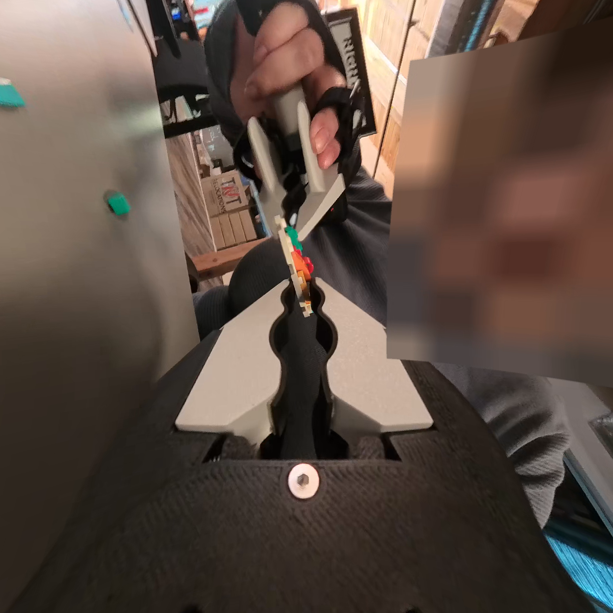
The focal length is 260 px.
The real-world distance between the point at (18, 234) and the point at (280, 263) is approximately 0.22 meters.
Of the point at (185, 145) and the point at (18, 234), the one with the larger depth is the point at (185, 145).
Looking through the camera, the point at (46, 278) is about 0.09 meters away.
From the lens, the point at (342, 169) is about 0.18 meters away.
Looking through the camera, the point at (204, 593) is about 0.04 meters away.
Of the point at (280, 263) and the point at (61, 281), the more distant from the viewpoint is the point at (280, 263).
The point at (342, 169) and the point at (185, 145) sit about 5.70 meters from each other.
